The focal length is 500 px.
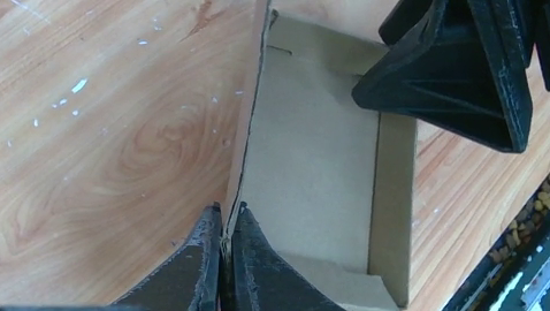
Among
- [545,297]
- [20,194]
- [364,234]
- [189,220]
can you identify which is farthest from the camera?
[545,297]

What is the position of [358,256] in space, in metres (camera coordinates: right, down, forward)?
(0.041, 0.051, 0.253)

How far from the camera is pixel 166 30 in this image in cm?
24.9

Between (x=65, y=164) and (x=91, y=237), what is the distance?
36 millimetres

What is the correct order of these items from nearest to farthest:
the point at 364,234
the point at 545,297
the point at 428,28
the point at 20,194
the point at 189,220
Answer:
the point at 428,28
the point at 20,194
the point at 189,220
the point at 364,234
the point at 545,297

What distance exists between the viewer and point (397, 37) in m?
0.26

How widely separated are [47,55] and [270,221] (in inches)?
5.20

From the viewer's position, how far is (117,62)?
0.24m

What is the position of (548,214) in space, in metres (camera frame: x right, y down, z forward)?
(0.172, 0.038, 0.329)

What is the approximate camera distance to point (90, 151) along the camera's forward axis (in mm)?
225

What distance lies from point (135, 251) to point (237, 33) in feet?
0.41

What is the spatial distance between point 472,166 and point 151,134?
0.19 meters

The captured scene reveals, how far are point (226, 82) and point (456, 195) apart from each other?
147mm

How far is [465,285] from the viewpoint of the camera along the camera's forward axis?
29.4 cm

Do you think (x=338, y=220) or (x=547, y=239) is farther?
(x=547, y=239)

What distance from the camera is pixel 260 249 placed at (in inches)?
4.24

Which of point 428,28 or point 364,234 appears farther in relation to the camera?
point 364,234

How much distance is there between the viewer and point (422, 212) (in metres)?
0.28

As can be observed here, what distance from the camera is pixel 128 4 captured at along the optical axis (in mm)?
244

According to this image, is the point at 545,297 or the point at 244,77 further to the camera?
the point at 545,297

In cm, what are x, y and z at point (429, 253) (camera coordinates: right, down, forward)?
(8.4, 5.4, 28.1)

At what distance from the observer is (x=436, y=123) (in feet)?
0.74

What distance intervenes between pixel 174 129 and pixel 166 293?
16.6 cm
